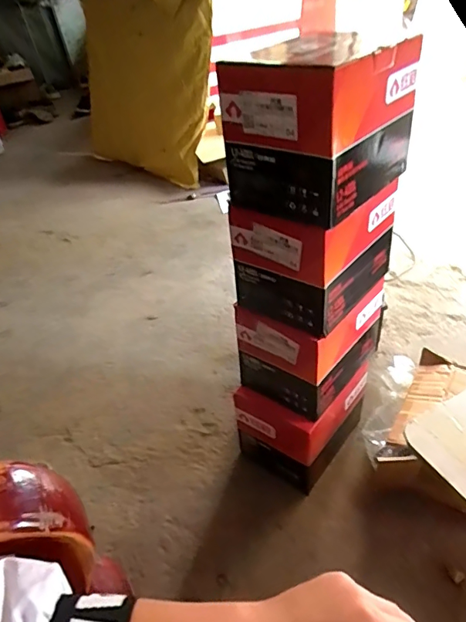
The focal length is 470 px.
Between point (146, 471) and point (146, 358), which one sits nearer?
point (146, 471)

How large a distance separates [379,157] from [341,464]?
683 millimetres

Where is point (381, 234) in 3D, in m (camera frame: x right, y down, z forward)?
(0.256, -0.131, 0.816)

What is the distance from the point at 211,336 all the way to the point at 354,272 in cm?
75.4

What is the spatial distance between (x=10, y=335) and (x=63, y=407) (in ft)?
1.324

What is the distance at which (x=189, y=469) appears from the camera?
1082 mm

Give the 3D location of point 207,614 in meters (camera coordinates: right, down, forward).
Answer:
(-0.018, 0.216, 0.337)

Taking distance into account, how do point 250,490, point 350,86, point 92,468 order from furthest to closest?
point 92,468
point 250,490
point 350,86

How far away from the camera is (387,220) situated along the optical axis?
2.682 feet

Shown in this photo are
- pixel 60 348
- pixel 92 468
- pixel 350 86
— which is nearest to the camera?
pixel 350 86

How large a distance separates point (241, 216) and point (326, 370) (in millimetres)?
318

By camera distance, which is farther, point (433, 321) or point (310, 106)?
point (433, 321)

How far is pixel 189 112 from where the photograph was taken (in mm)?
2103

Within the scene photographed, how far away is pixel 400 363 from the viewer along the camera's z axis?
3.655ft

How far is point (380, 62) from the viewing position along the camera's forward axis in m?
0.583

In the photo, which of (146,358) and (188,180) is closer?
(146,358)

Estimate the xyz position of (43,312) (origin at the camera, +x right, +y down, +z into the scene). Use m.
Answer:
(-0.638, 0.004, 1.597)

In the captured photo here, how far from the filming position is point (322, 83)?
1.772 ft

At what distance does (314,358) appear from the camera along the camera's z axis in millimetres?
803

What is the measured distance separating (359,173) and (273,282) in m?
0.221

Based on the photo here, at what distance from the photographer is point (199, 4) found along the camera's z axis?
67.42 inches

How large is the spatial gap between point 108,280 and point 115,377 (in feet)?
1.744

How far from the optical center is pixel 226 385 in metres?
1.289
